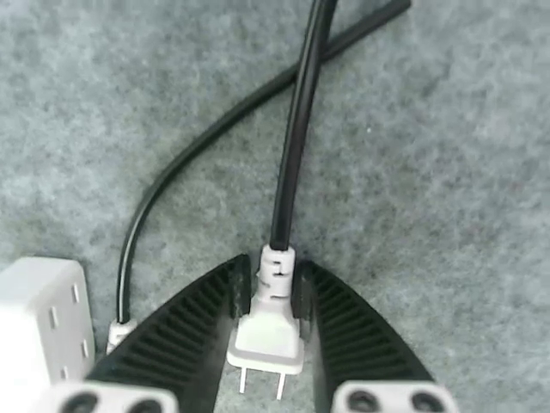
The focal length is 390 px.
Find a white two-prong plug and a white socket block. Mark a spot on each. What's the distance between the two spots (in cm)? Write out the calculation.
White two-prong plug: pixel (266, 343), depth ≈ 12.2 cm
White socket block: pixel (46, 343), depth ≈ 11.3 cm
Gap in the image plane ≈ 6.3 cm
Depth gap = 12.2 − 11.3 = 0.9 cm
Straight-line distance = √(gap in the image plane² + depth gap²) = √(6.3² + 0.9²) = 6.4 cm
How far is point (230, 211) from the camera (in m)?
0.118
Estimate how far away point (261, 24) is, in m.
0.098
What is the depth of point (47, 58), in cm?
10.7
